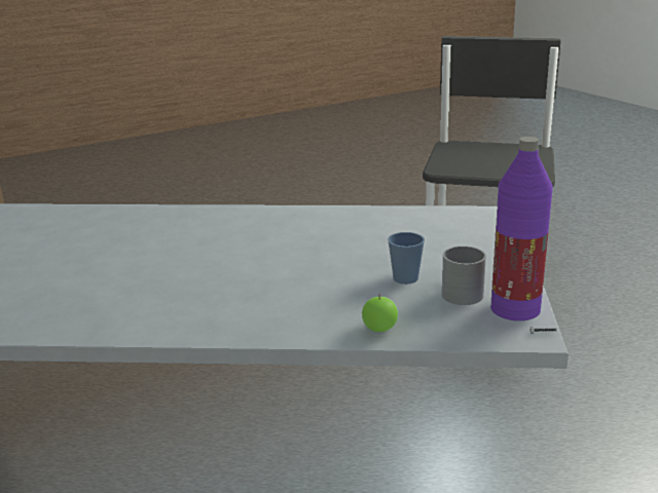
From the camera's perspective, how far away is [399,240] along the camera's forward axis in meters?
1.41

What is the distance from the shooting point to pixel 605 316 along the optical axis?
2448 mm

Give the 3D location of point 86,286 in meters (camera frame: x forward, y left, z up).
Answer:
(1.431, 0.462, -0.076)

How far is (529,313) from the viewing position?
4.083ft

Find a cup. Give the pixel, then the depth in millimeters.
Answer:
[405, 256], 1354 millimeters

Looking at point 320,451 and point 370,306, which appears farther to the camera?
point 320,451

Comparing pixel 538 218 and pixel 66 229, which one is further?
pixel 66 229

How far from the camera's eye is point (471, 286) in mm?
1289

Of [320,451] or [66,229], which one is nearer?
[66,229]

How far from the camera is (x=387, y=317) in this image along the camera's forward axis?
47.41 inches

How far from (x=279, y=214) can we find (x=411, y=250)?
1.561ft

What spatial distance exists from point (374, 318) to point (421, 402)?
94.1cm

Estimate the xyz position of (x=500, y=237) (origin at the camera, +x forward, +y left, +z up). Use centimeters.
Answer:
(121.1, -28.6, 1.5)

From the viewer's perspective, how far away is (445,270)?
4.271 ft

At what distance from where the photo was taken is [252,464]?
186.8 cm

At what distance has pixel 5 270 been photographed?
1507 mm

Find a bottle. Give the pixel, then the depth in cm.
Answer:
(521, 235), 118.2 cm

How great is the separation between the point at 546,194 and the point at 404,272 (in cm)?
32.6

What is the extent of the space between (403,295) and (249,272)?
0.32m

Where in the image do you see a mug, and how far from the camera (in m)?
(462, 276), 1.282 m
